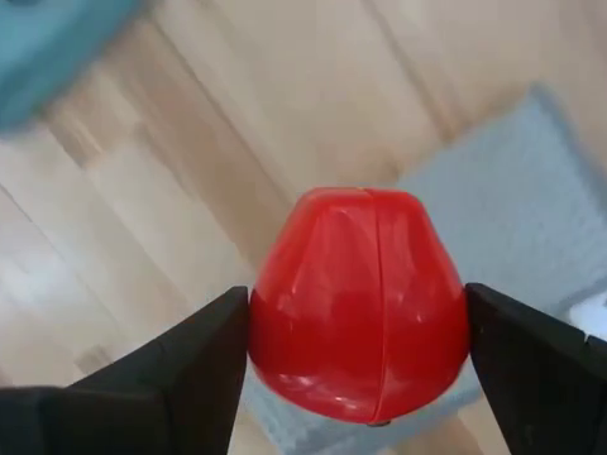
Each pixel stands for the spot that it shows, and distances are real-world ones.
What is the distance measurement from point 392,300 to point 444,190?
9.6 centimetres

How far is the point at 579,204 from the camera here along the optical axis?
0.161 m

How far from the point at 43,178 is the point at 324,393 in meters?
0.199

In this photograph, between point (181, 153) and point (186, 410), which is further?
point (181, 153)

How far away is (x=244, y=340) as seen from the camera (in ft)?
0.312

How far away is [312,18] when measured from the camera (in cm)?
17.5

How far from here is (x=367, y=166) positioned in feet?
0.620

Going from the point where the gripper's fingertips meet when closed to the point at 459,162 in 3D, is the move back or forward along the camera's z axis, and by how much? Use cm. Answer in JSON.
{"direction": "forward", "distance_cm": 6.0}

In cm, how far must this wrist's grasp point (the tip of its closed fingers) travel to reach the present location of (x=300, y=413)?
13.0

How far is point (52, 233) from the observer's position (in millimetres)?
226

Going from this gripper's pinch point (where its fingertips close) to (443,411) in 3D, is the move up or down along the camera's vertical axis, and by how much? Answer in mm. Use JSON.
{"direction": "down", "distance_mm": 75}

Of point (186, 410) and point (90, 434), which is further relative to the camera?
point (186, 410)

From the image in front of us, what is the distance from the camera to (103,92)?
199 millimetres

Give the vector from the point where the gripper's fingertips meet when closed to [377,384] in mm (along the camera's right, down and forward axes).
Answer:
(2, 15, -20)

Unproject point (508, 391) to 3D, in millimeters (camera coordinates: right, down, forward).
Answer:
(42, 33, 82)

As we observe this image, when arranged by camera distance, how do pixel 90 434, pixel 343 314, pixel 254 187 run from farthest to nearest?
1. pixel 254 187
2. pixel 343 314
3. pixel 90 434

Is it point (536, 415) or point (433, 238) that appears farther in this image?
point (433, 238)

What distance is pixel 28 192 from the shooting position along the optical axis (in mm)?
221

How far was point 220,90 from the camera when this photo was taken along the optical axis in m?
0.190

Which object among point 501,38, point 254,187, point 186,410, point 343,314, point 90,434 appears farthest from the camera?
point 254,187

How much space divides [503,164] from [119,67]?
177 mm

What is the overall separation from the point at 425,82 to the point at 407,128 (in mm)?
20

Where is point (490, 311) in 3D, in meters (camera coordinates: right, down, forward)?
(0.041, 0.018, 0.088)

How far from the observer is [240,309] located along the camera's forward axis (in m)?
0.093

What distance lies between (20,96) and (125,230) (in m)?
0.076

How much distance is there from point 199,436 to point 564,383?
0.062m

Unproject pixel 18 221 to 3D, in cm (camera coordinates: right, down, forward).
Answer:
(-15.6, -0.3, 22.7)
